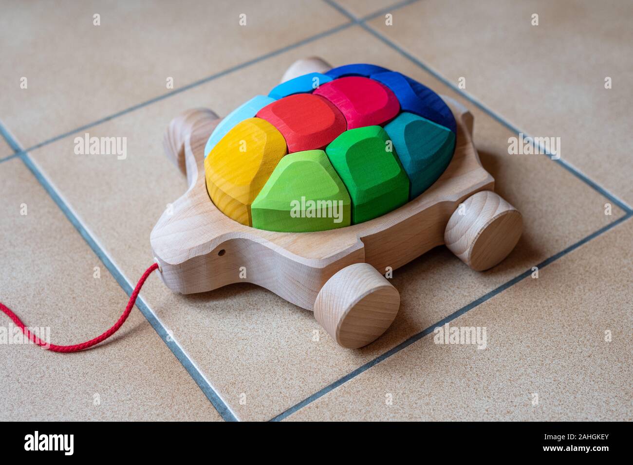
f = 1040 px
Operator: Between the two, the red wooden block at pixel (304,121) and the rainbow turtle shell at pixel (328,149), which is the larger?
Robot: The rainbow turtle shell.
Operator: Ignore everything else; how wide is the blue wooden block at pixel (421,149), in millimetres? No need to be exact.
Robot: 47 mm.
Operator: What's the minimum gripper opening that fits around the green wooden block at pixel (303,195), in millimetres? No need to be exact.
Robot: 59 mm.
